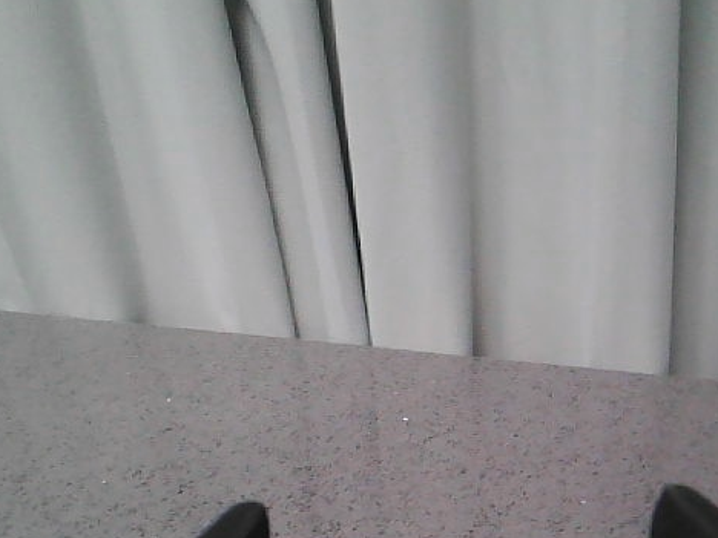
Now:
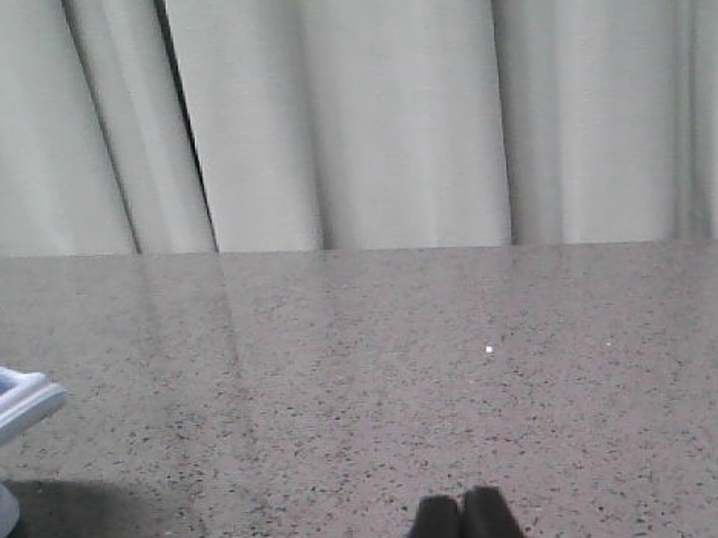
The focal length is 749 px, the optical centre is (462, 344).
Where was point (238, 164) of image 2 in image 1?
[399, 269]
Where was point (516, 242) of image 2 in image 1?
[673, 373]
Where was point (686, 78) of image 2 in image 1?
out of view
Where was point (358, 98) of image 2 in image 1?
[523, 215]
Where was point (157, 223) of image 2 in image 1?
[315, 310]
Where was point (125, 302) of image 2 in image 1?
[284, 409]
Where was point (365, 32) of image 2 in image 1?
[539, 154]
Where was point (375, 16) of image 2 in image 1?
[551, 139]
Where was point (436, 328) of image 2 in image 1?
[590, 498]
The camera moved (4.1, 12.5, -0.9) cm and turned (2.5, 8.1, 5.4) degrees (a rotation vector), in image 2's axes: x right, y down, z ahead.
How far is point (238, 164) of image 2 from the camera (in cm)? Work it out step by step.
Match in image 1: (399, 269)
Lens distortion: small
Corrected for the turn = (399, 269) rotated by (-2.5, -8.1, -5.4) degrees = (285, 312)
Shift in y = 312 - 164 = 148 px
Pixels from centre = 312 - 344 = -32 px
Depth = (focal length * move down - pixels from centre * move ahead) / shift = (749 * 12.5 - (-32) * (-0.9)) / 148 = (9362.5 - 28.8) / 148 = 9333.7 / 148 = 63.1 cm
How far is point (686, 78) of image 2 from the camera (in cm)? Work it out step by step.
Match in image 1: out of view, so can't triangulate
Estimated depth ~ 59.6 cm
